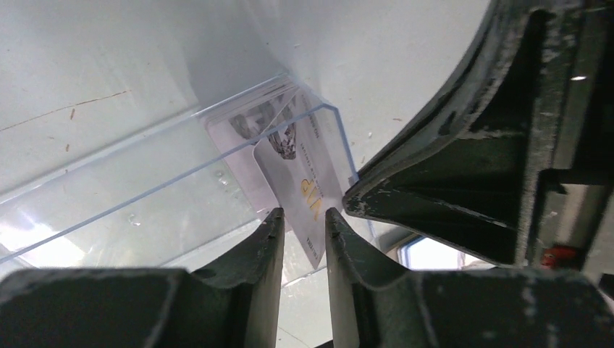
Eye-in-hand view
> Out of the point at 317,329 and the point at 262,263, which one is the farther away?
The point at 317,329, by depth.
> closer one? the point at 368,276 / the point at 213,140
It's the point at 368,276.
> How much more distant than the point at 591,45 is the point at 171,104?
By about 0.104 metres.
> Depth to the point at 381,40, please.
0.186 metres from the camera.
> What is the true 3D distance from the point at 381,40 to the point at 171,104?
My estimate is 0.126 metres.
